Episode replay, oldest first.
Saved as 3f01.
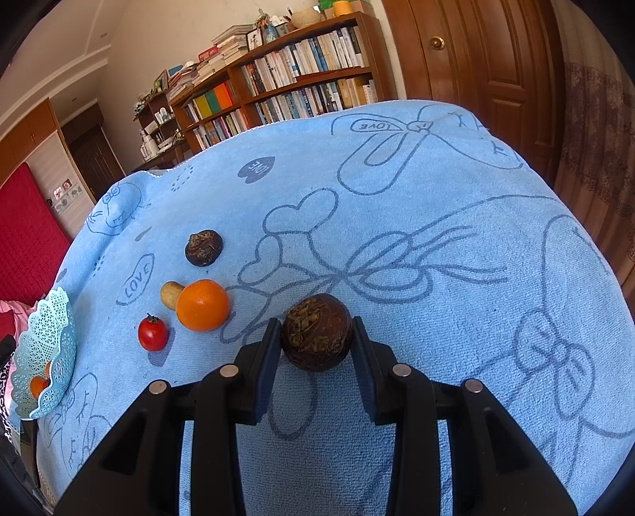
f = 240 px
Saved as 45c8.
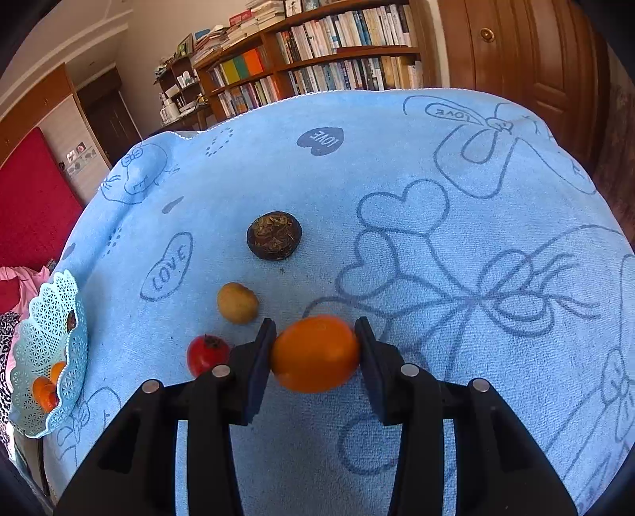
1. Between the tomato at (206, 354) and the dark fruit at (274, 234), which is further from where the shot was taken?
the dark fruit
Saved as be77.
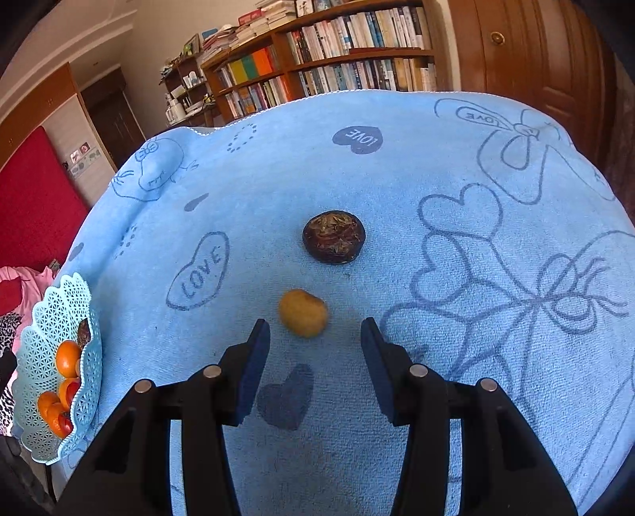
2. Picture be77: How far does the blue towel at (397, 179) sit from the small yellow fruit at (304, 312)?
approx. 0.147 m
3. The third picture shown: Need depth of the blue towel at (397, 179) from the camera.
approx. 0.200 m
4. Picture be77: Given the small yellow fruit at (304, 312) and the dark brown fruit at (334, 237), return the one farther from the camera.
the dark brown fruit
